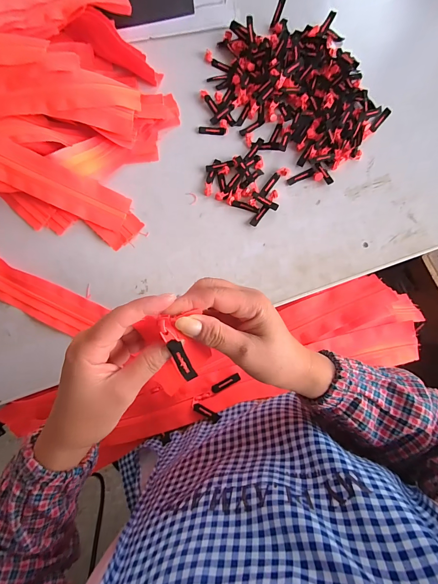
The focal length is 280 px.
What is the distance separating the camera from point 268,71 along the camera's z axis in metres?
0.470

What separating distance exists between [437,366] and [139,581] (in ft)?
4.196

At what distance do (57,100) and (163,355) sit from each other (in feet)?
1.490

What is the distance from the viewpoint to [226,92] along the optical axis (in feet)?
1.610

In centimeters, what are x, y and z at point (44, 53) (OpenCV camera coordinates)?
(-26.2, -36.0, 42.4)

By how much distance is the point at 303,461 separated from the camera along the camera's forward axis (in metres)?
0.250

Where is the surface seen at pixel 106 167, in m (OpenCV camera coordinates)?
(-0.186, -0.205, 0.463)

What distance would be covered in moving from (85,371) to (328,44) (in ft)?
2.075

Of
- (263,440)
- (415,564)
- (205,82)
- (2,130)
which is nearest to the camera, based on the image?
(415,564)

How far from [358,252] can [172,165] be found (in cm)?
33.7

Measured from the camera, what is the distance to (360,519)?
19.0 cm

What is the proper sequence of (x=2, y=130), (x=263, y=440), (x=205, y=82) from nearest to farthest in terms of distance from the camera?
(x=263, y=440) → (x=2, y=130) → (x=205, y=82)

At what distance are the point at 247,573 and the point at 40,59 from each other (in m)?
0.646

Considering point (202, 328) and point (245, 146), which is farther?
point (245, 146)

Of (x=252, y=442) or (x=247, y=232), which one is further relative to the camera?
(x=247, y=232)

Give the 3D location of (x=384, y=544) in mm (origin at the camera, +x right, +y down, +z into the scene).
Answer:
(102, 156, 173)

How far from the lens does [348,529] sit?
189 millimetres

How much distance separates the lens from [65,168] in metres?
0.437

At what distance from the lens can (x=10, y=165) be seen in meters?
0.421

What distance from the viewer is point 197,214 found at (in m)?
0.463

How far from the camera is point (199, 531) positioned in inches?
8.40

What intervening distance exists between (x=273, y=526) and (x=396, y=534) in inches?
3.07

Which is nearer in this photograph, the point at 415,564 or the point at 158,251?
the point at 415,564
